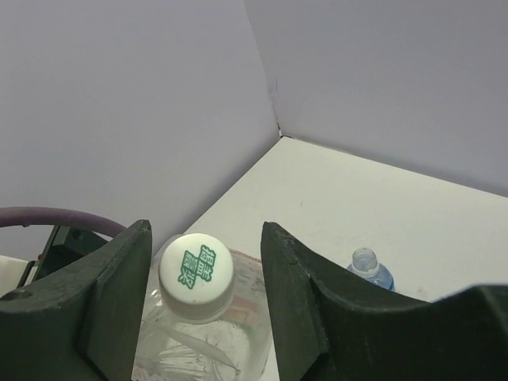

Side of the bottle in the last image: right.
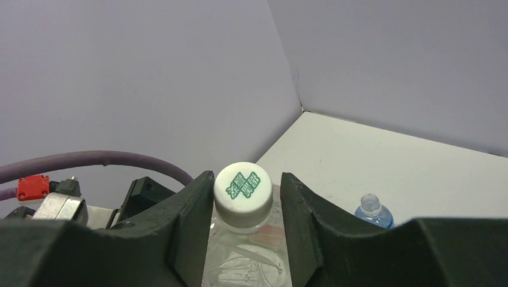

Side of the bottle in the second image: right.
